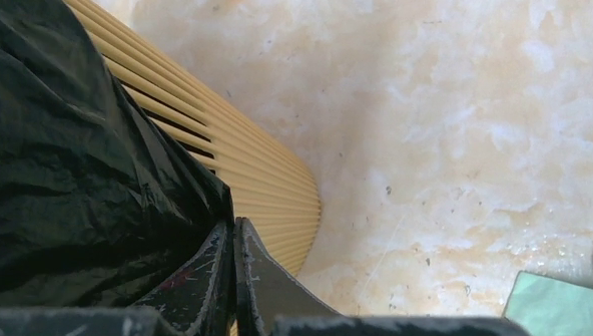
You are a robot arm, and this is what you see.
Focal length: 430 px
Of the spot at [442, 59] and the spot at [280, 248], which is a longer way from the camera?
The spot at [442, 59] is the farther one.
From the camera, how far is the spot at [463, 256]?
Approximately 310 millimeters.
In terms of distance to the camera, which is greater: the spot at [551, 268] or the spot at [311, 176]?
The spot at [311, 176] lies farther out.
From the spot at [311, 176], how far is the spot at [463, 256]?
I get 120 millimeters.
What's the camera depth reading for the spot at [37, 101]?
Looks like 94 millimeters.
Calculate the distance from the spot at [442, 59] to the spot at [551, 268].
157 millimeters or so.
